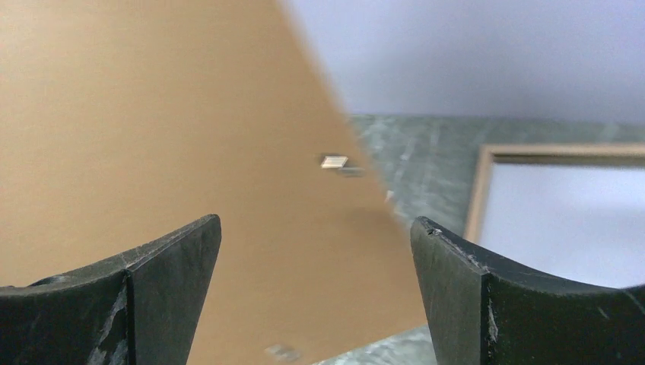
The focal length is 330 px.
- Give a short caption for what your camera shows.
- Blurry tan panel close up
- need to line the fingers up with the board at <152, 137>, which way, left or right?
- left
- What's the forward offset of the board at <152, 137> from the fingertips along the tool axis, in millimetres?
- 75 mm
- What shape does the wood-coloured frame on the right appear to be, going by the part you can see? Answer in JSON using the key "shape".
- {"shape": "rectangular"}
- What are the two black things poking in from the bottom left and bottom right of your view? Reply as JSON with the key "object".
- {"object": "gripper fingers"}
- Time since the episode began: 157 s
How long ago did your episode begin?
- 157 s
